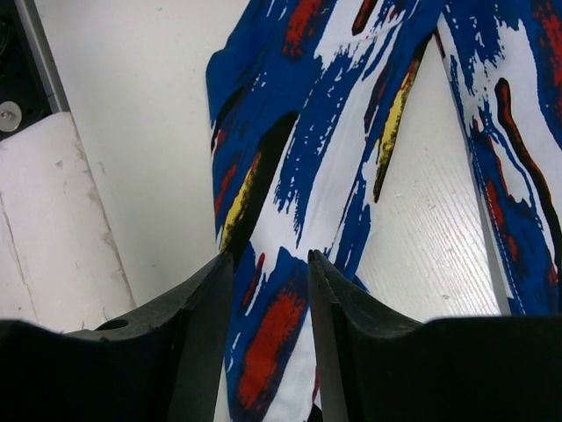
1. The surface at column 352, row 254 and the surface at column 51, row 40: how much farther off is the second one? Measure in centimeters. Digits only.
6.9
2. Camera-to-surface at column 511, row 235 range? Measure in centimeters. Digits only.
24.4
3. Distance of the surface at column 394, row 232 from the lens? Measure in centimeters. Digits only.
26.5
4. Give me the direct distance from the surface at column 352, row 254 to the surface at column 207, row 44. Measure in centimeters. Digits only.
22.0
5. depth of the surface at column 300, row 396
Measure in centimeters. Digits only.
24.6
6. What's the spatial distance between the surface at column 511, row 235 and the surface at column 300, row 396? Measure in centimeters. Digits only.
18.9
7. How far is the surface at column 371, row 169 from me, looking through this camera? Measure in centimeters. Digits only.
27.0
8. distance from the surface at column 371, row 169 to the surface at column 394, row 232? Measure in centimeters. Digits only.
5.2
